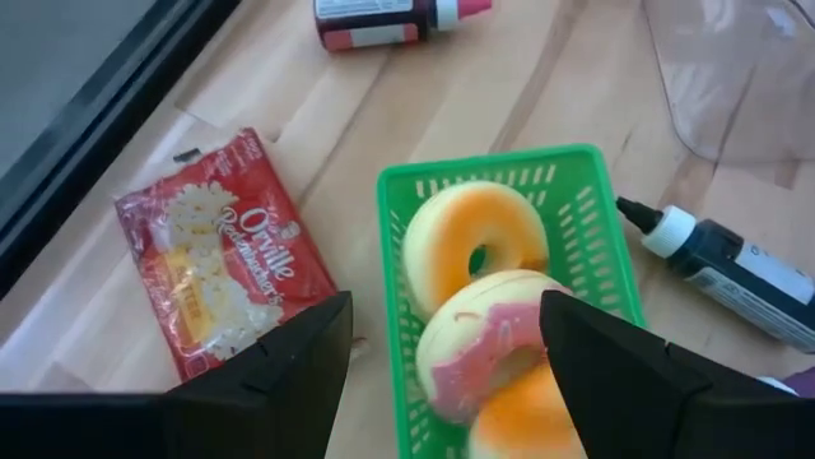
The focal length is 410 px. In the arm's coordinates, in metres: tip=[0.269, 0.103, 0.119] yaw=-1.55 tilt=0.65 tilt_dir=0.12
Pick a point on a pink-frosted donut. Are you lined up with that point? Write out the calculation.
Pink-frosted donut: at (490, 351)
Spot straight below the gripper: (448, 324)
Offset right in the image ≈ 0.017 m
Offset up in the image ≈ -0.010 m
Image right, in the arm's axes = (cos(yaw), sin(yaw)) = (cos(-1.55), sin(-1.55)) = (0.021, -1.000)
Image up, in the arm's axes = (-sin(yaw), cos(yaw)) = (1.000, 0.021)
Move = offset right × image right + offset up × image up = 0.017 × (0.021, -1.000) + (-0.010) × (1.000, 0.021) = (-0.010, -0.017) m
Target = tip + move = (0.269, 0.103) + (-0.010, -0.017) = (0.259, 0.086) m
Length of the move = √((-0.010)² + (-0.017)²) = 0.01972 m
Lined up (within 0.02 m)? 0.01972 < 0.02, so yes
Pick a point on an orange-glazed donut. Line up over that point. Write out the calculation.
Orange-glazed donut: at (474, 249)
Spot straight below the gripper: (448, 324)
Offset right in the image ≈ 0.014 m
Offset up in the image ≈ 0.036 m
Image right, in the arm's axes = (cos(yaw), sin(yaw)) = (cos(-1.55), sin(-1.55)) = (0.021, -1.000)
Image up, in the arm's axes = (-sin(yaw), cos(yaw)) = (1.000, 0.021)
Move = offset right × image right + offset up × image up = 0.014 × (0.021, -1.000) + 0.036 × (1.000, 0.021) = (0.036, -0.013) m
Target = tip + move = (0.269, 0.103) + (0.036, -0.013) = (0.305, 0.090) m
Length of the move = √(0.036² + (-0.013)²) = 0.038 m
Lined up to begin with (within 0.02 m)? 0.038 ≥ 0.02, so no
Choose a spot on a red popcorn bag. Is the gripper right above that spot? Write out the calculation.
Red popcorn bag: at (210, 273)
Spot straight below the gripper: (448, 324)
Offset right in the image ≈ -0.135 m
Offset up in the image ≈ 0.034 m
Image right, in the arm's axes = (cos(yaw), sin(yaw)) = (cos(-1.55), sin(-1.55)) = (0.021, -1.000)
Image up, in the arm's axes = (-sin(yaw), cos(yaw)) = (1.000, 0.021)
Move = offset right × image right + offset up × image up = -0.135 × (0.021, -1.000) + 0.034 × (1.000, 0.021) = (0.031, 0.136) m
Target = tip + move = (0.269, 0.103) + (0.031, 0.136) = (0.300, 0.239) m
Length of the move = √(0.031² + 0.136²) = 0.139 m
Lined up (within 0.02 m)? 0.139 ≥ 0.02, so no
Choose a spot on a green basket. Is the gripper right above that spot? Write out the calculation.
Green basket: at (405, 191)
Spot straight below the gripper: (448, 324)
Offset right in the image ≈ -0.019 m
Offset up in the image ≈ 0.066 m
Image right, in the arm's axes = (cos(yaw), sin(yaw)) = (cos(-1.55), sin(-1.55)) = (0.021, -1.000)
Image up, in the arm's axes = (-sin(yaw), cos(yaw)) = (1.000, 0.021)
Move = offset right × image right + offset up × image up = -0.019 × (0.021, -1.000) + 0.066 × (1.000, 0.021) = (0.066, 0.020) m
Target = tip + move = (0.269, 0.103) + (0.066, 0.020) = (0.335, 0.123) m
Length of the move = √(0.066² + 0.020²) = 0.069 m
Lined up (within 0.02 m)? 0.069 ≥ 0.02, so no
